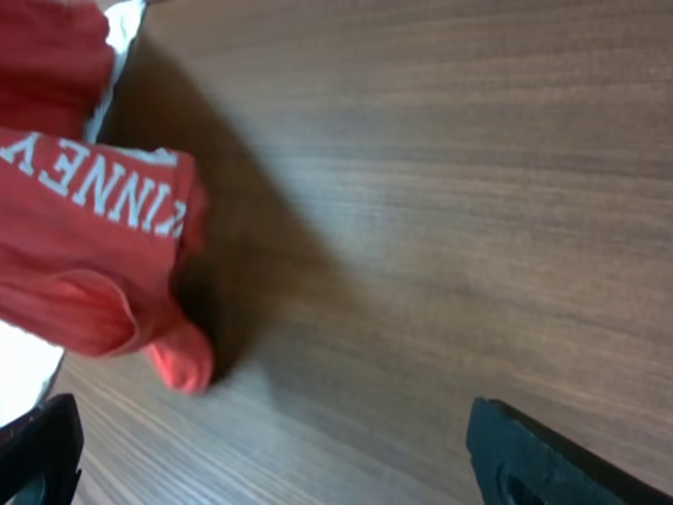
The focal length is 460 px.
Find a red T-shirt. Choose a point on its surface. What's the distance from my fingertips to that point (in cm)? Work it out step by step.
Where the fingertips would meet: at (283, 418), depth ≈ 9.5 cm
Red T-shirt: at (41, 216), depth ≈ 30.7 cm
Forward = object depth − fingertip depth = 30.7 − 9.5 = 21.2 cm
Right of the fingertips ≈ -16.5 cm
Down from the fingertips ≈ -5.8 cm
Total distance = √(forward² + right² + down²) = √(21.2² + (-16.5)² + (-5.8)²) = 27.5 cm
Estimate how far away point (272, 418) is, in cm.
38.7
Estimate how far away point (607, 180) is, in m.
0.30
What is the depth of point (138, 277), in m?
0.33
